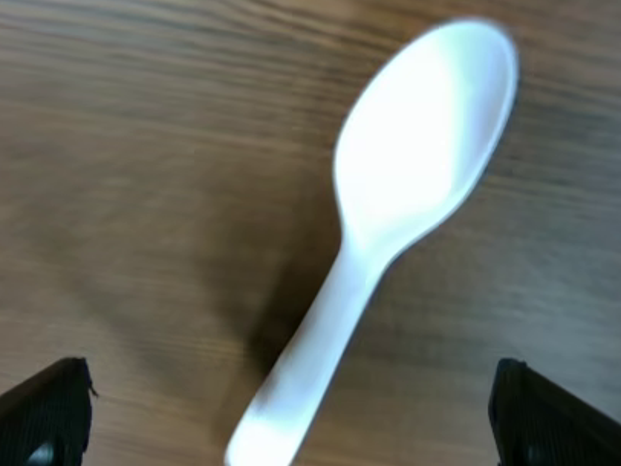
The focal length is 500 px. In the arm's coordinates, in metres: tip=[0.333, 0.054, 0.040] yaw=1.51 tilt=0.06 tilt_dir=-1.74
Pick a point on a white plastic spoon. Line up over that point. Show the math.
White plastic spoon: pixel (425, 121)
Where the gripper would land: (301, 249)
Offset right in the picture ≈ 0.029 m
Offset up in the picture ≈ 0.042 m
Picture right, in the arm's axes = (cos(yaw), sin(yaw)) = (cos(1.51), sin(1.51)) = (0.061, 0.998)
Picture up, in the arm's axes = (-sin(yaw), cos(yaw)) = (-0.998, 0.061)
Move = offset right · picture right + offset up · picture up = 0.029 · (0.061, 0.998) + 0.042 · (-0.998, 0.061) = (-0.040, 0.032) m
New position = tip + move = (0.333, 0.054) + (-0.040, 0.032) = (0.293, 0.086) m
Length of the move = √((-0.040)² + 0.032²) = 0.051 m
Already lined up (within 0.02 m)? 0.051 ≥ 0.02, so no
